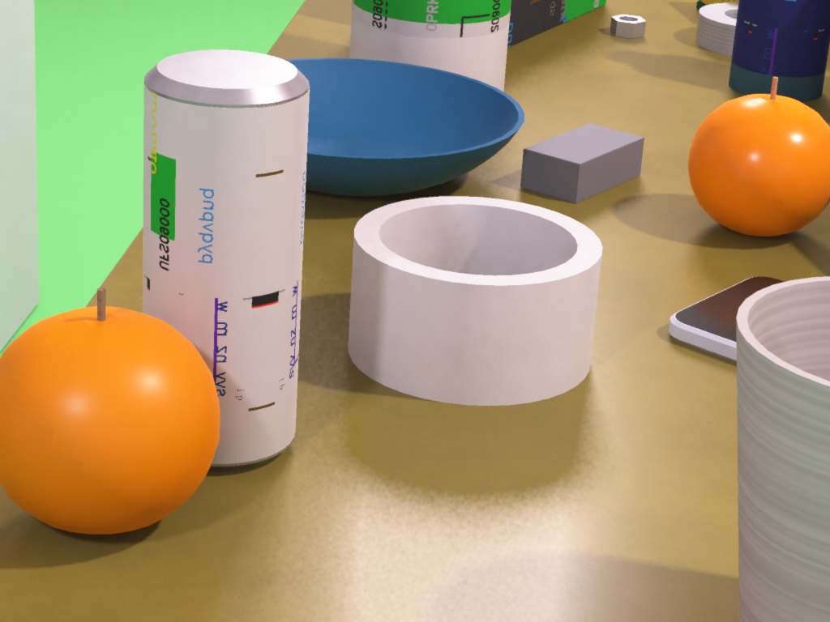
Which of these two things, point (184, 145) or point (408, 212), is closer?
point (184, 145)

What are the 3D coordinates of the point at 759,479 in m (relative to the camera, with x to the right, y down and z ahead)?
(0.095, 0.047, 0.537)

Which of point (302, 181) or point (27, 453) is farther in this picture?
point (302, 181)

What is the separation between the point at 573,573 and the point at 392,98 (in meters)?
0.45

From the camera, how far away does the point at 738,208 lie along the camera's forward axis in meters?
0.88

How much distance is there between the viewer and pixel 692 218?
919 millimetres

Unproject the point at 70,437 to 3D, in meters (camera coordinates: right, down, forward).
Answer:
(-0.102, 0.037, 0.573)

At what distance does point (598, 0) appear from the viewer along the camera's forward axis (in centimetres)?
128.8

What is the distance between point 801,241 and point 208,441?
1.286ft

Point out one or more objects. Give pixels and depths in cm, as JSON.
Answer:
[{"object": "block", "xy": [581, 163], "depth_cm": 92.2}, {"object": "bowl", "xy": [399, 125], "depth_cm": 99.6}]

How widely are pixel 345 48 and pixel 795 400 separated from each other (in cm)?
68.6

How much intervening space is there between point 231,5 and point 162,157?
340.2 centimetres

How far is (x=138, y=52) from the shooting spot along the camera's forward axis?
141.36 inches

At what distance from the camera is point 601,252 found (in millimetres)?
734

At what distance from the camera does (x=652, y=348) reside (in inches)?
30.45

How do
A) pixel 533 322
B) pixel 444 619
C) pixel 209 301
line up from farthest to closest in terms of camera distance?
pixel 533 322
pixel 209 301
pixel 444 619

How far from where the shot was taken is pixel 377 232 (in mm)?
739

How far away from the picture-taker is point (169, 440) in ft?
1.91
